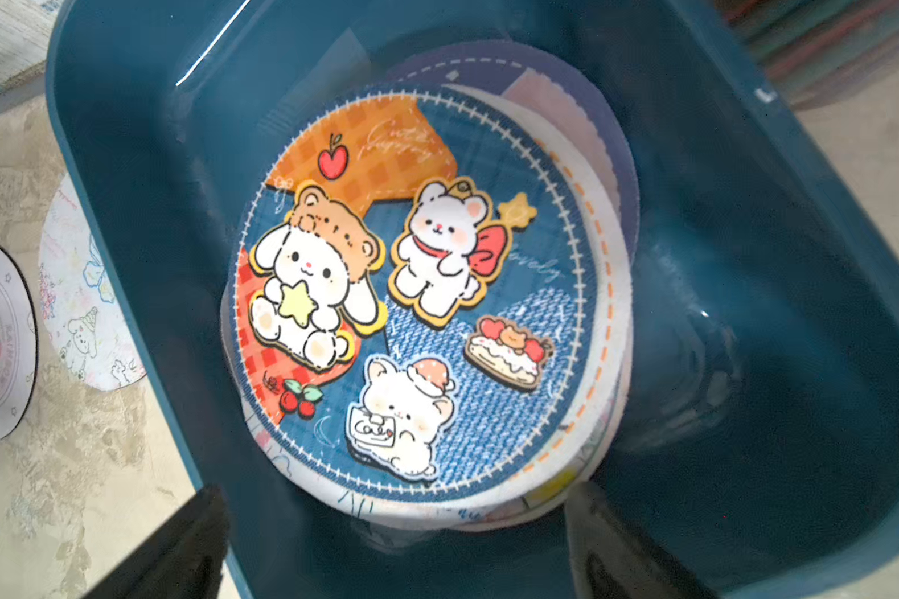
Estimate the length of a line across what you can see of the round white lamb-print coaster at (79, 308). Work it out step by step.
True span ≈ 15.6 cm
Edge pixels: (45, 220), (110, 390)
Apparent span = √((110 − 45)² + (390 − 220)²) = 182 px
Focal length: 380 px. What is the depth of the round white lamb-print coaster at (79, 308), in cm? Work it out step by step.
Depth = focal length × true span / apparent span = 380 × 15.6 / 182 = 32.6 cm
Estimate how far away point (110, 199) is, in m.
0.215
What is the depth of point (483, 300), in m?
0.162
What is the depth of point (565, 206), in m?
0.152
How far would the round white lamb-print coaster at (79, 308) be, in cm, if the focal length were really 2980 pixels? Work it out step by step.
Depth = focal length × true span / apparent span = 2980 × 15.6 / 182 = 255.4 cm
